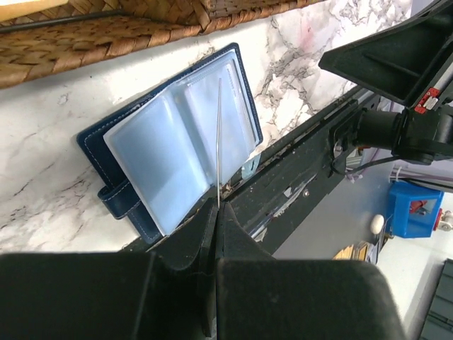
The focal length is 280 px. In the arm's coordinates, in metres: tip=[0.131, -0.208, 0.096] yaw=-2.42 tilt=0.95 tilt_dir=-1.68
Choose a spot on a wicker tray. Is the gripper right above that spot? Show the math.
Wicker tray: at (71, 35)
Spot straight below the gripper: (150, 181)
Gap right in the picture ≈ -0.042 m
Gap up in the picture ≈ 0.087 m
Picture right, in the arm's axes = (cos(yaw), sin(yaw)) = (cos(-2.42), sin(-2.42)) = (-0.751, -0.661)
Picture up, in the arm's axes = (-sin(yaw), cos(yaw)) = (0.661, -0.751)
Move = gap right × picture right + gap up × picture up = -0.042 × (-0.751, -0.661) + 0.087 × (0.661, -0.751) = (0.089, -0.038) m
New position = tip + move = (0.131, -0.208) + (0.089, -0.038) = (0.220, -0.246) m
Length of the move = √(0.089² + (-0.038)²) = 0.097 m
Lined up (within 0.02 m)? 0.097 ≥ 0.02, so no
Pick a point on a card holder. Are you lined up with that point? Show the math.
Card holder: at (118, 195)
Spot straight below the gripper: (150, 181)
Gap right in the picture ≈ -0.022 m
Gap up in the picture ≈ -0.005 m
Picture right, in the arm's axes = (cos(yaw), sin(yaw)) = (cos(-2.42), sin(-2.42)) = (-0.751, -0.661)
Picture up, in the arm's axes = (-sin(yaw), cos(yaw)) = (0.661, -0.751)
Move = gap right × picture right + gap up × picture up = -0.022 × (-0.751, -0.661) + (-0.005) × (0.661, -0.751) = (0.013, 0.018) m
New position = tip + move = (0.131, -0.208) + (0.013, 0.018) = (0.144, -0.190) m
Length of the move = √(0.013² + 0.018²) = 0.022 m
Lined up (within 0.02 m)? 0.022 ≥ 0.02, so no
